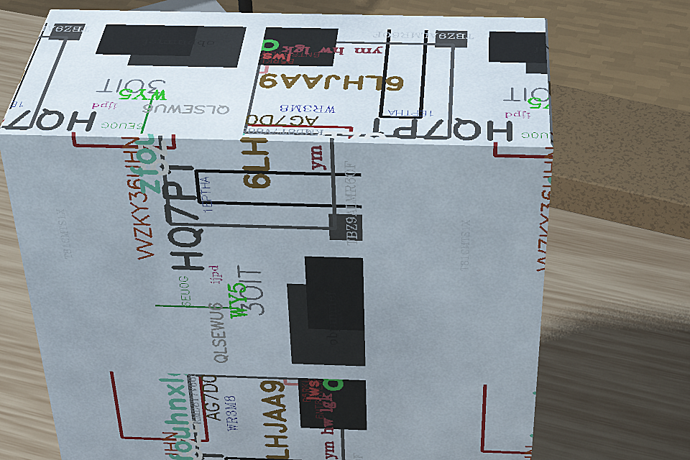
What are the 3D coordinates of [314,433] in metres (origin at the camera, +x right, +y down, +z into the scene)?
(-0.010, 0.065, 0.505)

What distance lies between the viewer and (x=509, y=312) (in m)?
0.466

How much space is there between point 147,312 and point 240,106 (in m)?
0.074

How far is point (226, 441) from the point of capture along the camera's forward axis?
1.674 ft

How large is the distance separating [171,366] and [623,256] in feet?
0.984

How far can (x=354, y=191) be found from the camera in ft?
1.452

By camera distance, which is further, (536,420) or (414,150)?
(536,420)

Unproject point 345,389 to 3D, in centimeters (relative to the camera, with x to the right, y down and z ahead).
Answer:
(0.0, 5.0, 49.1)

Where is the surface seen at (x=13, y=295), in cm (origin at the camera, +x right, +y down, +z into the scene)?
(-15.1, 3.0, 71.5)

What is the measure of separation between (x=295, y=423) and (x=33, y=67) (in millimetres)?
139

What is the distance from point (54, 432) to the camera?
2.124 feet

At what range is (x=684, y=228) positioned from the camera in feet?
2.399

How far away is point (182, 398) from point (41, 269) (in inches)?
2.53

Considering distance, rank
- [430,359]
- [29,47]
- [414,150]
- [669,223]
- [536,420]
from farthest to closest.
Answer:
1. [29,47]
2. [669,223]
3. [536,420]
4. [430,359]
5. [414,150]

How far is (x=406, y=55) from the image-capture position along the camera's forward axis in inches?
18.28

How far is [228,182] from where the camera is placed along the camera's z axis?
444 millimetres

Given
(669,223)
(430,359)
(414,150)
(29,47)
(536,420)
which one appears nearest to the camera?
(414,150)

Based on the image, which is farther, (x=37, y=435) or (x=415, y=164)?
(x=37, y=435)

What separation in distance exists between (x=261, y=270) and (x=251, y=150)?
0.043m

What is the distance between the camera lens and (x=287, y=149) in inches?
17.13

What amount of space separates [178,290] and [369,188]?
0.070 meters

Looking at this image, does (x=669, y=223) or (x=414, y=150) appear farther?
(x=669, y=223)

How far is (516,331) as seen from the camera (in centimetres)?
47.1
